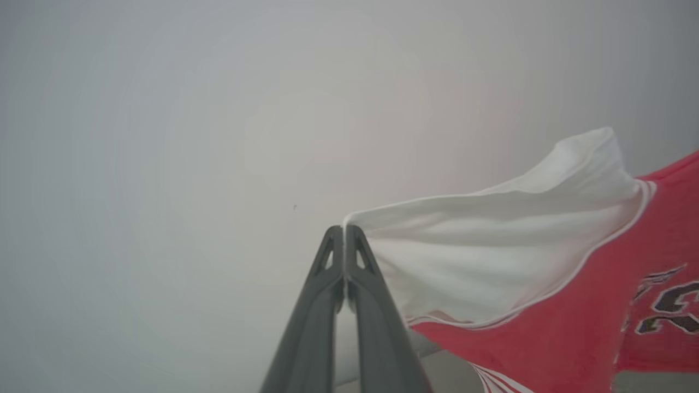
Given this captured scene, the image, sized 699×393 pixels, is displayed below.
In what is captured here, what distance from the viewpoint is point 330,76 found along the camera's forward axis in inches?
16.16
